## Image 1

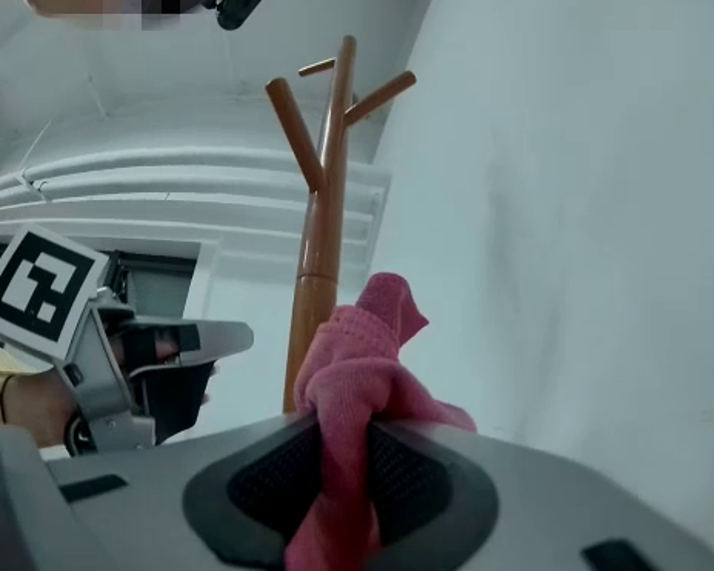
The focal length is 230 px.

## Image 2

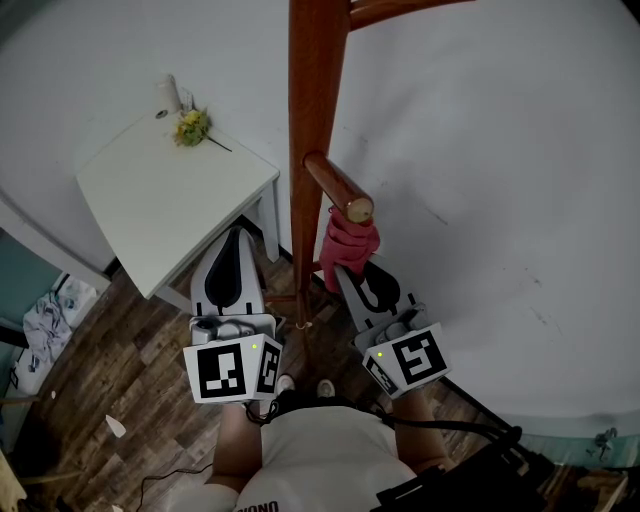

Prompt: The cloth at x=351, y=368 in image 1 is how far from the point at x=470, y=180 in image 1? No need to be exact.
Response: ~0.51m

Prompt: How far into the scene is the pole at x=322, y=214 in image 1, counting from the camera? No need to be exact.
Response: ~0.17m

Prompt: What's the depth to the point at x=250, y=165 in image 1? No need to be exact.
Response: ~0.92m

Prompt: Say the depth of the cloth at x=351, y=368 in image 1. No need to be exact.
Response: ~0.10m

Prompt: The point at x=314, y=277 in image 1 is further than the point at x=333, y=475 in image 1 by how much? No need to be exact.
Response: ~0.08m

